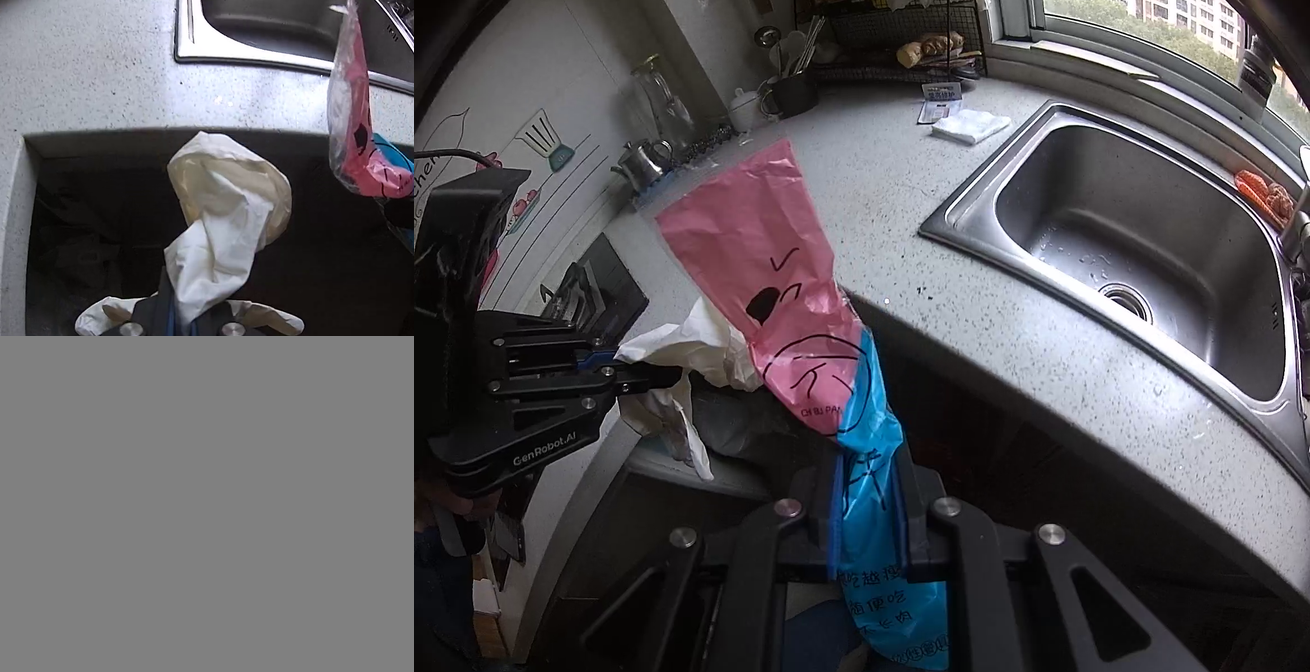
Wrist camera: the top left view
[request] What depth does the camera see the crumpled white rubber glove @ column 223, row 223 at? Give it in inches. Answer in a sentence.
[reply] It's 4.0 inches away.
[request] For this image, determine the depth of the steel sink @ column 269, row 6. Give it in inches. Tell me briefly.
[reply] Roughly 22.0 inches.
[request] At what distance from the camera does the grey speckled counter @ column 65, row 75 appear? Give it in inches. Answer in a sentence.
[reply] Its depth is about 10.5 inches.
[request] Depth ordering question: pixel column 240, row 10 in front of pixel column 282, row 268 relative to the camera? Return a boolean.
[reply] True
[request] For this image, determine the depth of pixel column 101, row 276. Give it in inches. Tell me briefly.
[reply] 28.4 inches, roughly.
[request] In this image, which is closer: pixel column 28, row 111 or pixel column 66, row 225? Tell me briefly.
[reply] Going with pixel column 28, row 111.
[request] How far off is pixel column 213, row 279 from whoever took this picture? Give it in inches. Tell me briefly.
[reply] 3.6 inches or so.
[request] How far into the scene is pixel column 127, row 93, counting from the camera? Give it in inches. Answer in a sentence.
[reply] I'd say 10.2 inches.
